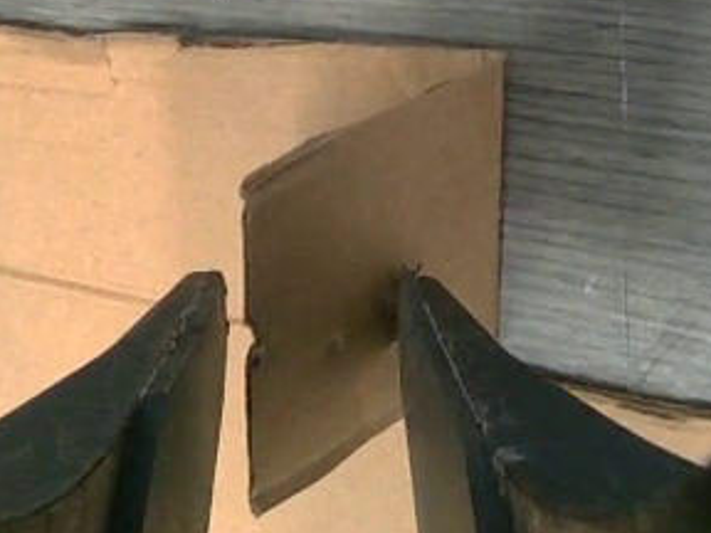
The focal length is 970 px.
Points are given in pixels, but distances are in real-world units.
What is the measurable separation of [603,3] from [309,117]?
55mm

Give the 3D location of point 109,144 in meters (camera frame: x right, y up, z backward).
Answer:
(-0.050, 0.025, -0.195)

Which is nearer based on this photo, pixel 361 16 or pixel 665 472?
pixel 665 472

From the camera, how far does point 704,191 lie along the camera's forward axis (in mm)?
151

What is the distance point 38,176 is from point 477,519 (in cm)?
15.7

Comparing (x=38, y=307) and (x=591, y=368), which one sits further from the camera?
(x=38, y=307)

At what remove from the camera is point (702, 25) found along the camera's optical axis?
0.141m

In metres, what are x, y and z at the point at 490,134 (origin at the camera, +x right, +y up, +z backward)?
(0.022, 0.022, -0.158)

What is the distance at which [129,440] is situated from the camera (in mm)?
86

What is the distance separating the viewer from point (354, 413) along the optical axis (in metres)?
0.152

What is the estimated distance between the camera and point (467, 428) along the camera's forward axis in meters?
0.088

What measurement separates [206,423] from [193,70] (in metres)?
0.078

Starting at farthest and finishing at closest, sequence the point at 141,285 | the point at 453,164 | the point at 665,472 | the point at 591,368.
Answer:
the point at 141,285
the point at 591,368
the point at 453,164
the point at 665,472

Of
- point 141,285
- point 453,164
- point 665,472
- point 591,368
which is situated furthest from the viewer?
point 141,285

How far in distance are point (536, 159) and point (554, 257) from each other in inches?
0.70

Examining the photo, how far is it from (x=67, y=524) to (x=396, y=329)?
9.5 cm

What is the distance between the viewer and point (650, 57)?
14.6 centimetres

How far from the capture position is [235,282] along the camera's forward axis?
19.6 cm

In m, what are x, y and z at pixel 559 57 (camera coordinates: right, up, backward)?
(0.032, 0.033, -0.151)

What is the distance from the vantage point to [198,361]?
11.9cm

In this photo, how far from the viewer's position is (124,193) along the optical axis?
0.198 metres

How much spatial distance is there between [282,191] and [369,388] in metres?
0.041

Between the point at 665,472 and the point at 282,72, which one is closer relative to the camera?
the point at 665,472
